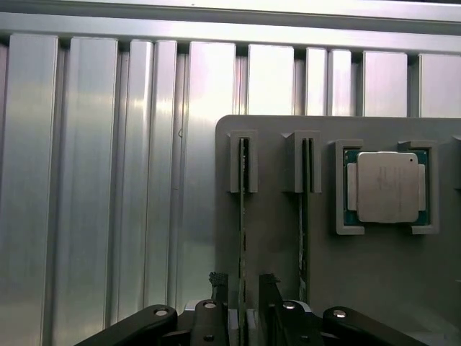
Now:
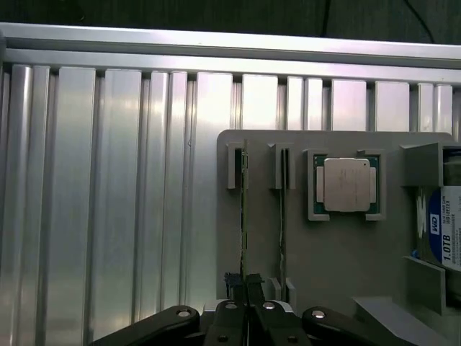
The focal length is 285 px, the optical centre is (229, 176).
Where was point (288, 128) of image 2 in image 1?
[308, 114]
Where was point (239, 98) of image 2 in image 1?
[244, 75]
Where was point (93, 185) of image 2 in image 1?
[55, 188]
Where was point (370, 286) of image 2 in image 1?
[416, 320]
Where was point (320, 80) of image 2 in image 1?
[348, 52]
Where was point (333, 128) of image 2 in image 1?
[365, 114]
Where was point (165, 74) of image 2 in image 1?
[148, 44]
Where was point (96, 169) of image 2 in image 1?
[59, 167]
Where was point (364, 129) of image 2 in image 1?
[406, 115]
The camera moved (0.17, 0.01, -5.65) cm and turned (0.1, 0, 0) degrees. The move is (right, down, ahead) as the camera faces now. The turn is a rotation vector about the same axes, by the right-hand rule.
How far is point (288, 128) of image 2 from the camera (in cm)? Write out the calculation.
Same point in image 1: (308, 114)
Lens distortion: small
With the camera's turn undone = (308, 114) rotated by (-0.1, 0, 0) degrees = (308, 115)
Disparity in x = 308 - 288 = 20 px
Pixels from centre = 308 - 229 = 79 px
Depth = (focal length × move right - pixels from centre × move ahead) / disparity = (285 × 0.17 - 79 × (-5.65)) / 20 = (48.45 - (-446.35)) / 20 = 494.8 / 20 = 24.7 cm
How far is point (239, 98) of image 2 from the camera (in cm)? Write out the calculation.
Same point in image 1: (244, 75)
Lens distortion: small
With the camera's turn undone = (244, 75) rotated by (-0.1, 0, 0) degrees = (244, 76)
Disparity in y = 76 - 98 = -22 px
Pixels from centre = 76 - 176 = -100 px
Depth = (focal length × move down - pixels from centre × move ahead) / disparity = (285 × 0.01 - (-100) × (-5.65)) / (-22) = (2.85 - 565) / (-22) = -562.15 / (-22) = 25.6 cm
